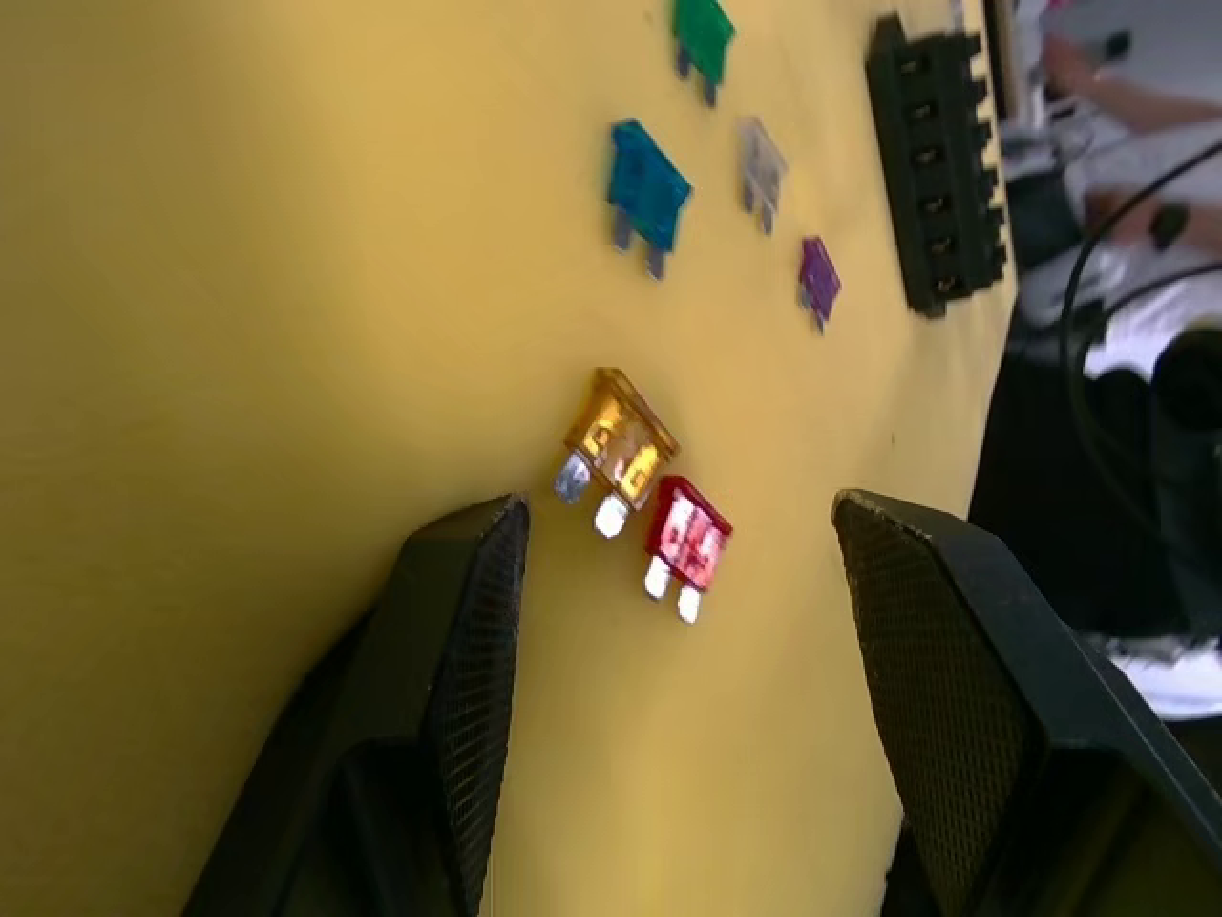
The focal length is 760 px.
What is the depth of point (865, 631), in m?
0.090
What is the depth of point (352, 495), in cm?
7.5
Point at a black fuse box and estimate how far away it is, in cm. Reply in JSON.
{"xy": [934, 159], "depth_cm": 25.2}
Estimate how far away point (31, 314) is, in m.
0.055
